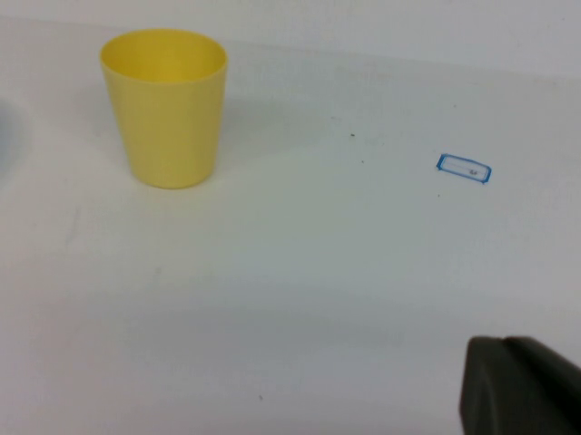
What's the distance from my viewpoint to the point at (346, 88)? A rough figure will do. 50 centimeters
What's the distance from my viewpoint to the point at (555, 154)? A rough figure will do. 44 centimeters
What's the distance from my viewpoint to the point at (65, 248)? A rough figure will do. 33 centimeters
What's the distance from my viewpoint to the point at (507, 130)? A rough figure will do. 46 centimeters
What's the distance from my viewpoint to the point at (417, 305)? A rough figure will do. 32 centimeters
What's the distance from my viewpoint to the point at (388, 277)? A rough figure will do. 33 centimeters
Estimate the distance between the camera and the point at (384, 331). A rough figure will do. 30 centimeters
